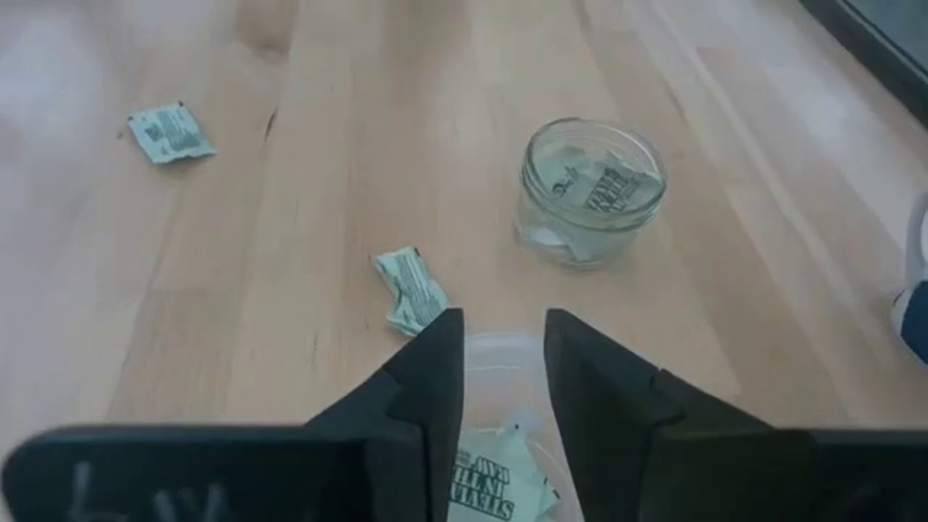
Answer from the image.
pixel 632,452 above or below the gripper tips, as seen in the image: below
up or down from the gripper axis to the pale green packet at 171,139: up
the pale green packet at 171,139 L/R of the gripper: left
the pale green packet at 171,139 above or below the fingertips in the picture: above
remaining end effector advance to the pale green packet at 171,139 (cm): 19.8
